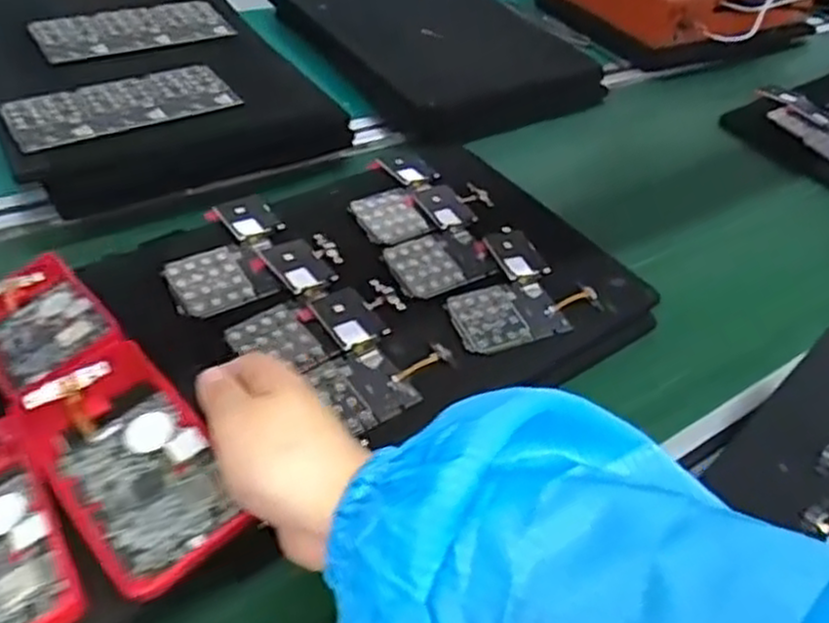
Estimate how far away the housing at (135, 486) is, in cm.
34.6
